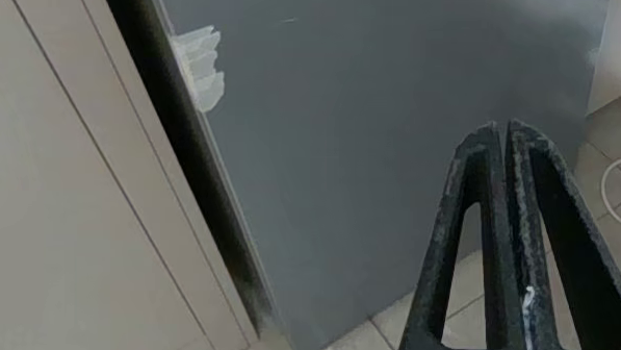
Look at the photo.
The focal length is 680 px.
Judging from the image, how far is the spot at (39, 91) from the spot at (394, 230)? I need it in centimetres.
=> 51.7 cm
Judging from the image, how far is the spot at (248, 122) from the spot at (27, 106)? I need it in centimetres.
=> 20.3 cm
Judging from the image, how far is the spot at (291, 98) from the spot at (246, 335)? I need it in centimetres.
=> 53.0 cm
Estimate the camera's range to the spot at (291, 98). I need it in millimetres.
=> 748 mm
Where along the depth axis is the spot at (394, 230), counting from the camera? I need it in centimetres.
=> 101.6 cm
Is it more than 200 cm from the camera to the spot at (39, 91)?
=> no
